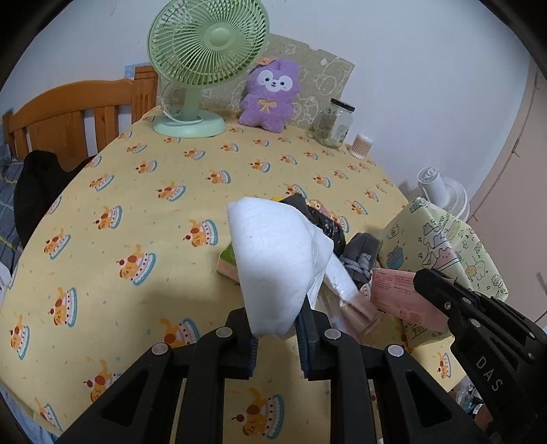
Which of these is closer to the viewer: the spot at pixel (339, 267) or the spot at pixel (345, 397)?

spot at pixel (345, 397)

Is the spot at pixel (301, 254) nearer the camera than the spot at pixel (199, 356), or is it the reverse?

spot at pixel (199, 356)

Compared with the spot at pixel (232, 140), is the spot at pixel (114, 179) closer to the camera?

yes

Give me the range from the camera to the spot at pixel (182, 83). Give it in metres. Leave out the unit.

0.260

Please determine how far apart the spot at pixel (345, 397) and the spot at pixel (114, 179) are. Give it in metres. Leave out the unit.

0.332

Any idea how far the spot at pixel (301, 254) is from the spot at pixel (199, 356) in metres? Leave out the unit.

0.062

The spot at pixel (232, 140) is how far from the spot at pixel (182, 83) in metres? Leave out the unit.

0.166

